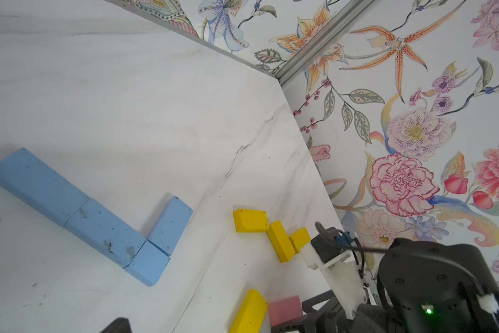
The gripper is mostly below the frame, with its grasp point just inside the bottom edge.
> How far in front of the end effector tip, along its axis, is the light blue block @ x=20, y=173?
4.2 inches
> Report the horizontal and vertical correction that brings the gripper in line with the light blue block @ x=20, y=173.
Left by 6.8 inches / up by 1.0 inches
